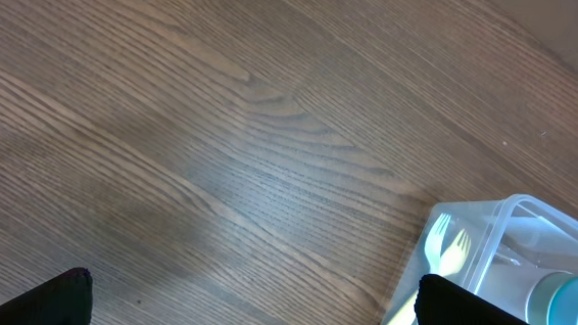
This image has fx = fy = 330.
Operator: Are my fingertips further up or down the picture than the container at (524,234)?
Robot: down
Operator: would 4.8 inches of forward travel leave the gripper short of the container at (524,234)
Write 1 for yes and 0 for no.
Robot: 1
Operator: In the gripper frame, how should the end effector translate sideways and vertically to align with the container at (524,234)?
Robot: 278 millimeters to the right and 139 millimeters down
